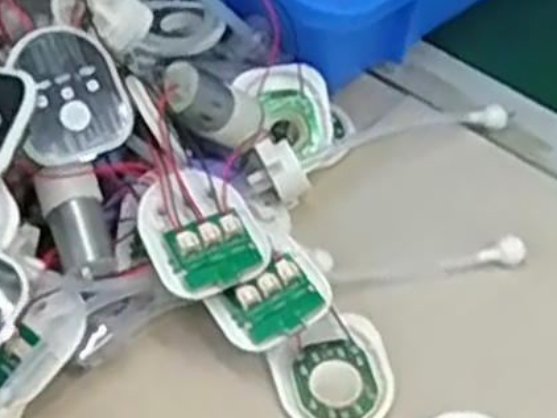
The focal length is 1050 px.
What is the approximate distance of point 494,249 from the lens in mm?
501

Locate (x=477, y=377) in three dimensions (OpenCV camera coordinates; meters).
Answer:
(0.084, 0.071, 0.458)

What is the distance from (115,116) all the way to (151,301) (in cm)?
8.3

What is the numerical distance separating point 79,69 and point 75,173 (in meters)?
0.047

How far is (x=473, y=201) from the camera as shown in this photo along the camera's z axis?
1.725 ft

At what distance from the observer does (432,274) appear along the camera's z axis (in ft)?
1.634

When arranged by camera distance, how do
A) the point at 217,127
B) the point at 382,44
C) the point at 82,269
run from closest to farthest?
the point at 82,269, the point at 217,127, the point at 382,44

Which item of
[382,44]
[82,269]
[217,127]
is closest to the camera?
[82,269]

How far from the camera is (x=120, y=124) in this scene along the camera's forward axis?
45.9 cm

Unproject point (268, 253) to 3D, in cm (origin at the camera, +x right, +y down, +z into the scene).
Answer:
(-0.4, 1.9, 45.2)

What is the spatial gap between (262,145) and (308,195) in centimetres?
4.7

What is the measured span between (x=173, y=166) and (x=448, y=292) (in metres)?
0.139

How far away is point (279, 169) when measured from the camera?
1.640ft

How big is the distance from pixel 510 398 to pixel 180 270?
0.148 meters

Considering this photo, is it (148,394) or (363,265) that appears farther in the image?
(363,265)

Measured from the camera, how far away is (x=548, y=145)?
566 millimetres

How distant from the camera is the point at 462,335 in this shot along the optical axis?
18.67 inches

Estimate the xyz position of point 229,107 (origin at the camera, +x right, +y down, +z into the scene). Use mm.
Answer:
(-23, -47, 482)

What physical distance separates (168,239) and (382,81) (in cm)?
20.8

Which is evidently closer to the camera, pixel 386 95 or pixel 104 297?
pixel 104 297

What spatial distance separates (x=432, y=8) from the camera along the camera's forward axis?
1.907 ft

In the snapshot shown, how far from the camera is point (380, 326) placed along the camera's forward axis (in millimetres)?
476

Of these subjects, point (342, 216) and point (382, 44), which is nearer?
point (342, 216)
